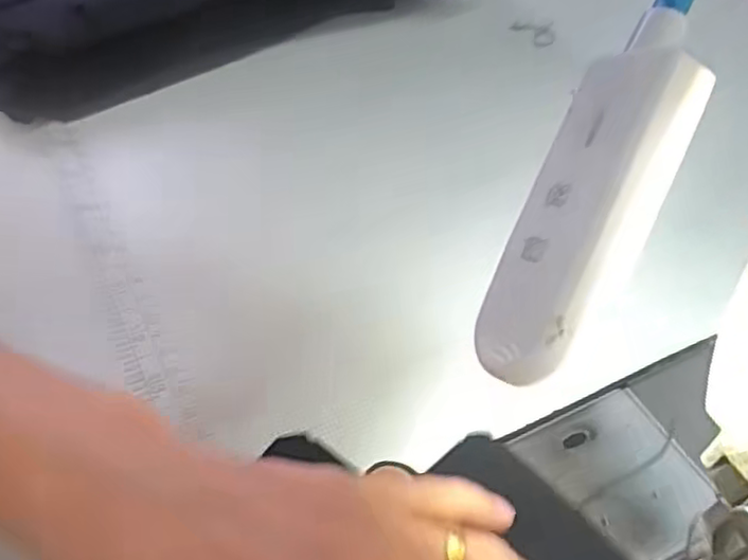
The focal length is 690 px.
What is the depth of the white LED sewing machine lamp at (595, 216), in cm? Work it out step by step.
Endpoints: (665, 46), (512, 384)
Physical size ≈ 7.9 cm
Size in pixels = √((665 − 512)² + (384 − 46)²) = 371 px
Distance = focal length × physical size / size in pixels = 690 × 7.9 / 371 = 14.7 cm
